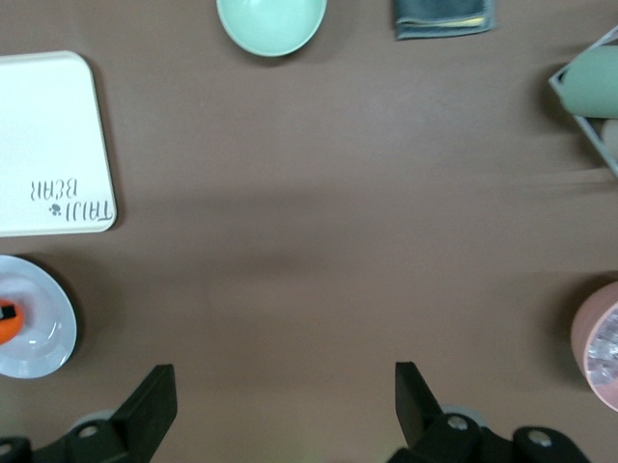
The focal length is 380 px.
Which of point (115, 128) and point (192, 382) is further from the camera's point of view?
point (192, 382)

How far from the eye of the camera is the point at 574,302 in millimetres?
554

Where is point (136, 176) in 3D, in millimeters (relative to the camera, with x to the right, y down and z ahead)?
(-270, -88, 575)

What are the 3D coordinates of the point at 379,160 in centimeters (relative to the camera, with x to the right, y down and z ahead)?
(9.8, -10.4, 53.5)

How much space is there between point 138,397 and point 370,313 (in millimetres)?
496

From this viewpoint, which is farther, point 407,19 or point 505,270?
point 505,270

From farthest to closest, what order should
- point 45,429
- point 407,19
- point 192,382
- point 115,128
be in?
point 45,429 > point 192,382 > point 115,128 > point 407,19

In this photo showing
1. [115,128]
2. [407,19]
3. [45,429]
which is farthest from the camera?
[45,429]

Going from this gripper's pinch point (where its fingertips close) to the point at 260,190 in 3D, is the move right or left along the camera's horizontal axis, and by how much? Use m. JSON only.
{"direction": "left", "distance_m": 0.066}

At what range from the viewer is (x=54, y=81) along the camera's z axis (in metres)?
0.55

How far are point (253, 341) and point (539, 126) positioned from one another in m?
0.53

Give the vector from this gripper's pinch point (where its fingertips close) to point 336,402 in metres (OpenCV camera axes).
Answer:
(0.053, 0.227, 0.465)

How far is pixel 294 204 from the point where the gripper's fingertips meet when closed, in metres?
0.41

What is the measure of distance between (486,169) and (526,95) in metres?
0.11

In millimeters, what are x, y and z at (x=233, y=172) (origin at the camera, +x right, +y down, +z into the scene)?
(-117, -91, 559)

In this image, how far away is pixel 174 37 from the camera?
20.62 inches

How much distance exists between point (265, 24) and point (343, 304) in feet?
1.37

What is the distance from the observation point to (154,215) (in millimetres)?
587

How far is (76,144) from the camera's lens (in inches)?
22.35

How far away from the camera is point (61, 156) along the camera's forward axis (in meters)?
0.57

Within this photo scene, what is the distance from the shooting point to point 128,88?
546 mm

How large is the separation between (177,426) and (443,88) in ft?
2.34

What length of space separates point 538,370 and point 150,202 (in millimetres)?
665

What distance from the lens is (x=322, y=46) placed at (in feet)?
1.67

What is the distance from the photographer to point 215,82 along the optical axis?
532 mm

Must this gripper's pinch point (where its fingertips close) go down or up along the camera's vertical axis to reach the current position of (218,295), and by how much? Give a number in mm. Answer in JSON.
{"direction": "down", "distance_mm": 42}

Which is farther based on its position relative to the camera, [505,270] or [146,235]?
[146,235]
